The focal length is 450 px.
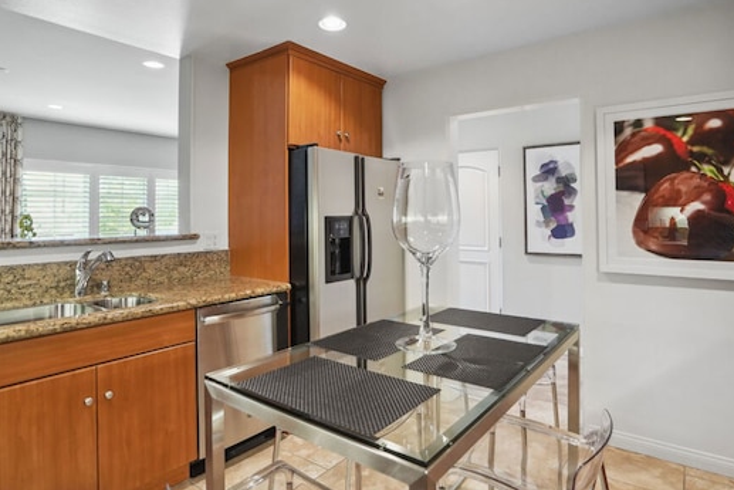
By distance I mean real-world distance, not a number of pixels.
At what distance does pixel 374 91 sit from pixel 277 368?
8.48 feet

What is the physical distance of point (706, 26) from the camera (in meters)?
2.21

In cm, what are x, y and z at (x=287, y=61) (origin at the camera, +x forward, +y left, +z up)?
(266, 48, 111)

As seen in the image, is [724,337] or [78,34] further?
[78,34]

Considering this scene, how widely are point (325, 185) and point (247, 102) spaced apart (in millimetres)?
824

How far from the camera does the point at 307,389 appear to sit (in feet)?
3.45

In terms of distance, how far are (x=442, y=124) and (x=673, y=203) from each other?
1.45 meters

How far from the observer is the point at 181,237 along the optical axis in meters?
2.80

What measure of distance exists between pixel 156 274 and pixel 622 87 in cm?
289

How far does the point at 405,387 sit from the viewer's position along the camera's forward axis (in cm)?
108

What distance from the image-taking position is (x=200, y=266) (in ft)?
9.50

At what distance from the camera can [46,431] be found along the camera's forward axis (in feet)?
5.69

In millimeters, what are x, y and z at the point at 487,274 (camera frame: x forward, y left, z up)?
(4523, -1210, -294)

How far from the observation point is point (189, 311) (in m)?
2.18

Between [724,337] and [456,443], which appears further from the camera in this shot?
[724,337]

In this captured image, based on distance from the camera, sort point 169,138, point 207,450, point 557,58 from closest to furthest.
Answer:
point 207,450 → point 557,58 → point 169,138

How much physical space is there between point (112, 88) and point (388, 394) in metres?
4.09

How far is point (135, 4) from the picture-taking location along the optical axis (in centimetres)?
213

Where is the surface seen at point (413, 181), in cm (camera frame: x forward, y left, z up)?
(133, -14, 19)

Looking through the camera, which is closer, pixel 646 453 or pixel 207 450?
pixel 207 450

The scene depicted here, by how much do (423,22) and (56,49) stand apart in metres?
2.49

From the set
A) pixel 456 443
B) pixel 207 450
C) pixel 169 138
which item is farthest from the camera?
pixel 169 138

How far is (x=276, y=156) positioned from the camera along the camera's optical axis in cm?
272
